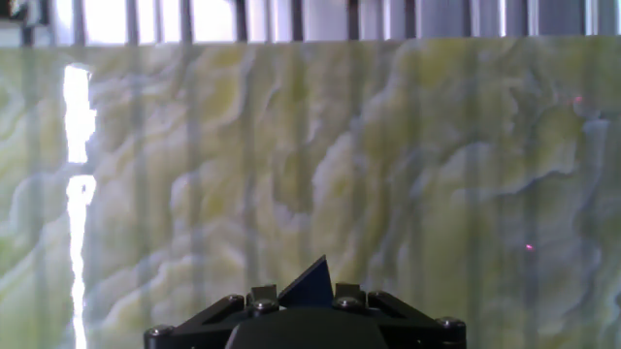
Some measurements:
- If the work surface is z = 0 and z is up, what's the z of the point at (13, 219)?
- Its height is 0.0 cm.
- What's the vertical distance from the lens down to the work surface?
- The camera is at 31.5 cm.
